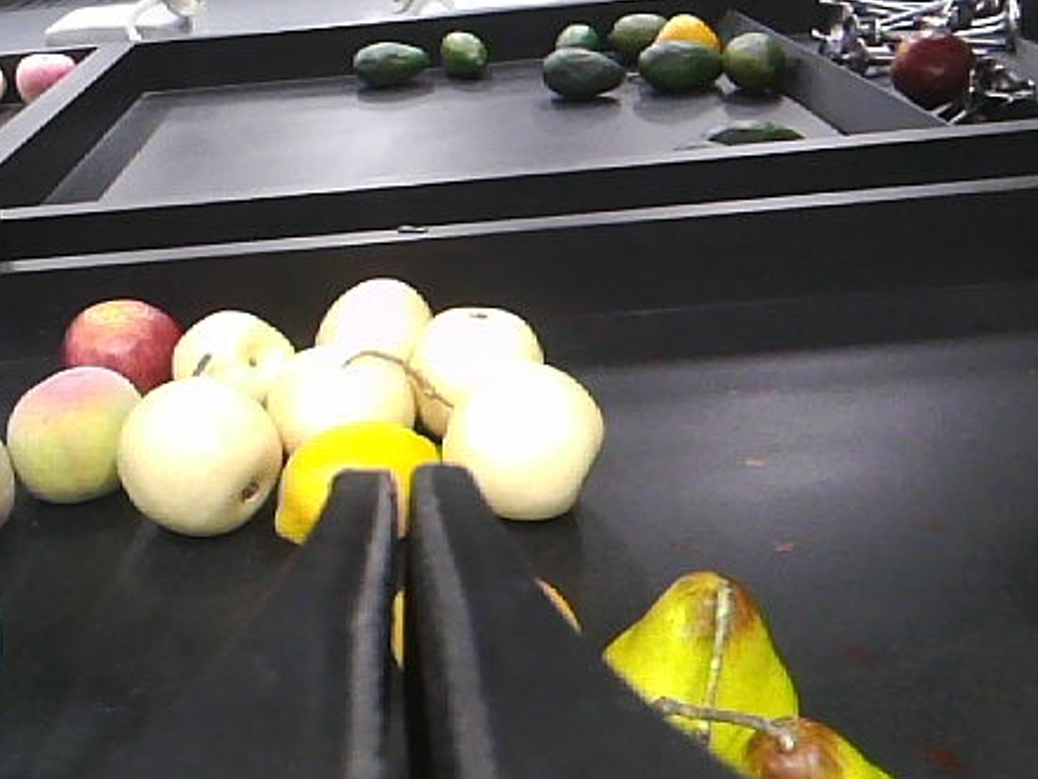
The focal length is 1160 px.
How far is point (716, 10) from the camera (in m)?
1.562
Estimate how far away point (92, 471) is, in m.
0.654
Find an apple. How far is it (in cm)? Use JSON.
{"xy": [201, 450], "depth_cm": 59.9}
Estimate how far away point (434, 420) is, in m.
0.656
